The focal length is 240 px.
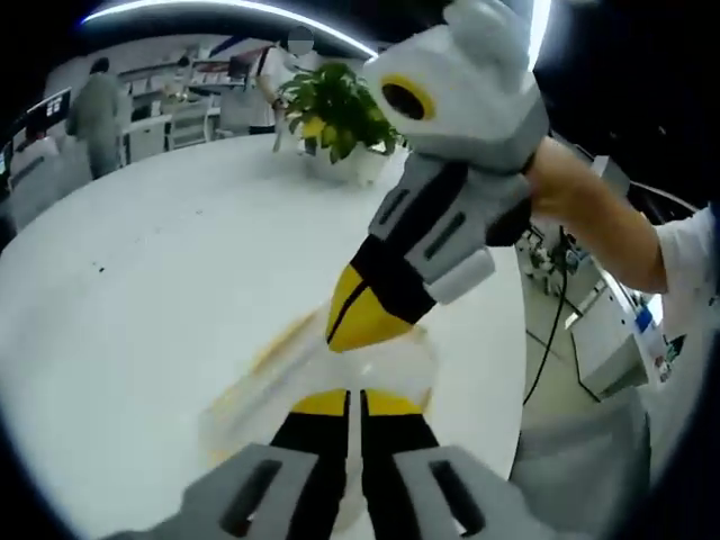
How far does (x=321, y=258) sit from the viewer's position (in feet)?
1.147

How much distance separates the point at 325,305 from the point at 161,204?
1.348 feet

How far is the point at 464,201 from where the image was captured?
0.094 m

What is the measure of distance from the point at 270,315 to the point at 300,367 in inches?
2.76

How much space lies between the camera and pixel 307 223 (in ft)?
1.350

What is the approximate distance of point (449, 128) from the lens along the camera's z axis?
0.244ft

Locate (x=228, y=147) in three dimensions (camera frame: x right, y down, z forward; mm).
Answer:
(-470, -485, 688)

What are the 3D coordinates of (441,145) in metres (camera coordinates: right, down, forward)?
(0.041, -0.063, 0.095)

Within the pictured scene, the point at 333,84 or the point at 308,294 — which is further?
the point at 333,84

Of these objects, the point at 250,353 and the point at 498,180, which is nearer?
the point at 498,180

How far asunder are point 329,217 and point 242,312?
0.268 m

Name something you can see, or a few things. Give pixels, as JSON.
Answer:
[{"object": "clear container", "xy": [327, 377]}]

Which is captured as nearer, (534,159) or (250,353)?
(534,159)

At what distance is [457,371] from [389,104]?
28.3 centimetres

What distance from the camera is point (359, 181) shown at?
58.6cm

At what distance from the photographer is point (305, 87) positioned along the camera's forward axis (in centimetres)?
42.5

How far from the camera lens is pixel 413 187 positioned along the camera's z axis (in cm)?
12.4

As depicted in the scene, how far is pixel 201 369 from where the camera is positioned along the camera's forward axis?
179 millimetres
